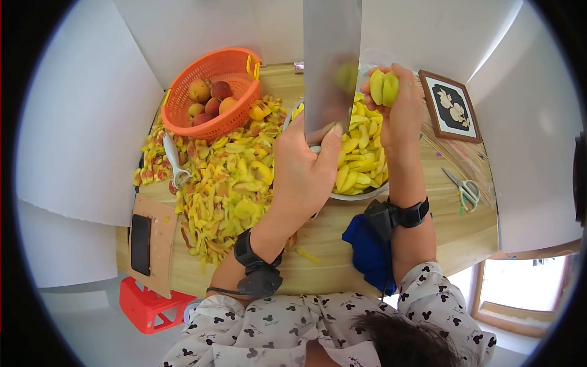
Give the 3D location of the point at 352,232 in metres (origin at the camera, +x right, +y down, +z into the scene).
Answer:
(0.101, 0.107, 0.361)

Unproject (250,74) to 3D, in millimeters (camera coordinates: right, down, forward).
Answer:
(-106, -214, 333)

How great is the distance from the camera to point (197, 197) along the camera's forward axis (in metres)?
0.35

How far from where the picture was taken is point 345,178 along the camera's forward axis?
0.32m

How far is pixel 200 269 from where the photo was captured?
0.34 meters

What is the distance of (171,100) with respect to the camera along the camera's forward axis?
38.3 cm

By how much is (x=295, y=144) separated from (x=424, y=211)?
0.21 meters

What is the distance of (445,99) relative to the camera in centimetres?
41.7

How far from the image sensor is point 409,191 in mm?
223

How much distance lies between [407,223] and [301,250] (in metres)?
0.21

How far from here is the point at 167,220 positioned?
14.49 inches

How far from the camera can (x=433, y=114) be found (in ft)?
1.34

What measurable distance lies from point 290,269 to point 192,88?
50.5cm

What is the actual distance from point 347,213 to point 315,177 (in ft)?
0.76

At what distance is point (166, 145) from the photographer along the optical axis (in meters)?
0.37

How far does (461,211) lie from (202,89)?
773 millimetres

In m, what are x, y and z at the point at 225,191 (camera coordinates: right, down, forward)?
(-0.139, 0.022, 0.321)
